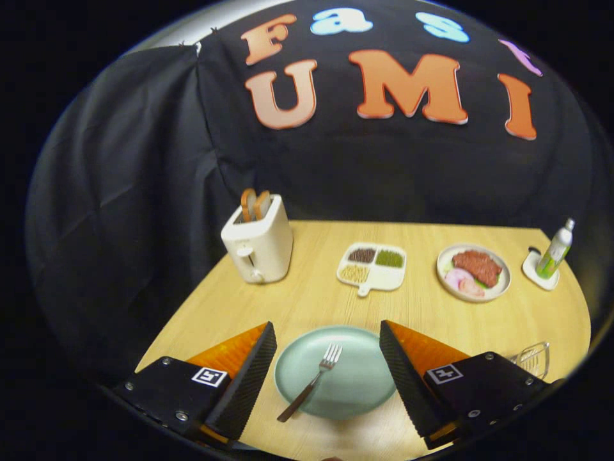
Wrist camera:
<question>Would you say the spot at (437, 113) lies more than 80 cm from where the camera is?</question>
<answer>No.</answer>
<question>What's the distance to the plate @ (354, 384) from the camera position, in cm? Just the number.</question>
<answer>24.2</answer>
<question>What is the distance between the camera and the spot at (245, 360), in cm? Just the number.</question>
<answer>8.5</answer>
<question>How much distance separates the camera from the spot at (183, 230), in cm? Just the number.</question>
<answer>87.7</answer>
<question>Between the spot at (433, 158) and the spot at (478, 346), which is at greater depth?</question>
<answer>spot at (433, 158)</answer>
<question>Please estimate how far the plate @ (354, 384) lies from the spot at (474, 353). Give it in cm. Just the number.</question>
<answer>23.2</answer>
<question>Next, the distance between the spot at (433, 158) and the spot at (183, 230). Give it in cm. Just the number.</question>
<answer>108.7</answer>
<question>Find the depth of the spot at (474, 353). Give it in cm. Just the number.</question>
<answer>21.9</answer>
